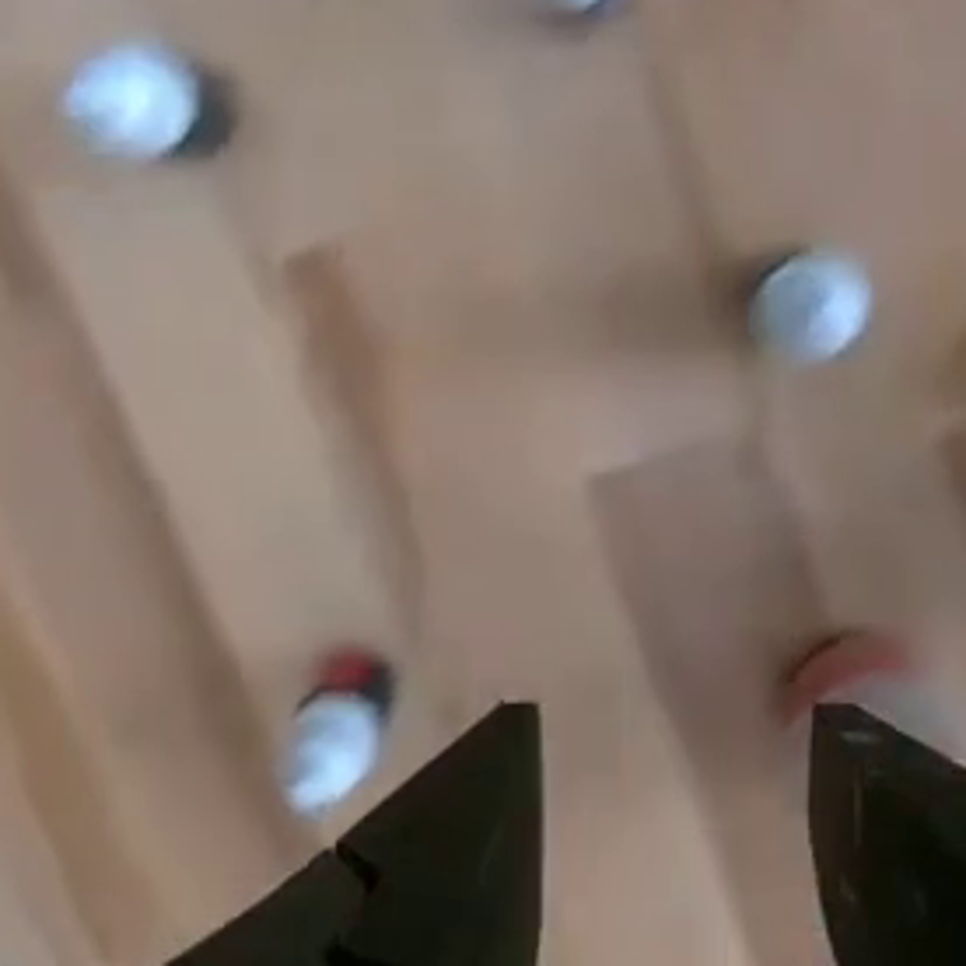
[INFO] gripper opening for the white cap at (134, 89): 22 millimetres
